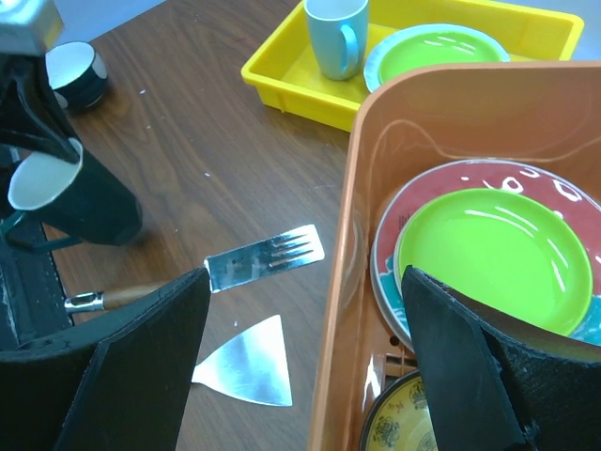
Give me the position of the mug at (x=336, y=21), taking the gripper's closed fingertip point as the reference, in cm along the camera axes (x right, y down, z forward). -> (3.6, -27.3, 29.6)
